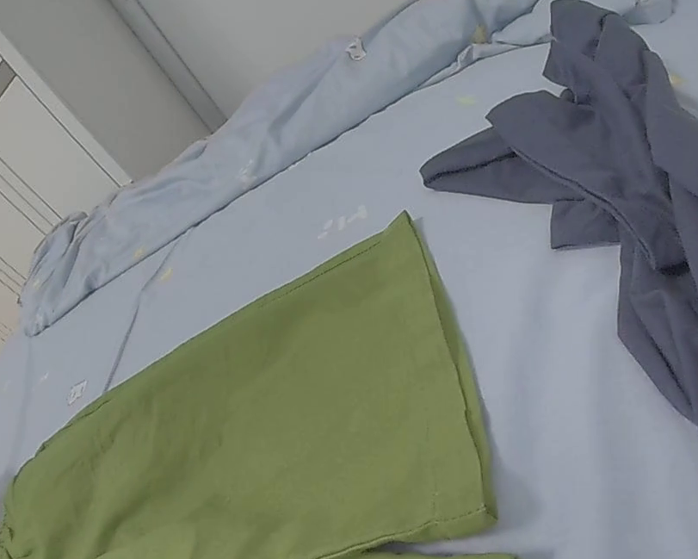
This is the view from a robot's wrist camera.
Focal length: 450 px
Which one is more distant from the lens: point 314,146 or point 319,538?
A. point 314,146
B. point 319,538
A
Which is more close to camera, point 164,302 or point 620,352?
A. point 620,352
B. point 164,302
A
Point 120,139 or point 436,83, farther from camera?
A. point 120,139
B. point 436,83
A
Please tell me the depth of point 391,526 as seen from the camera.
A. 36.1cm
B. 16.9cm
B
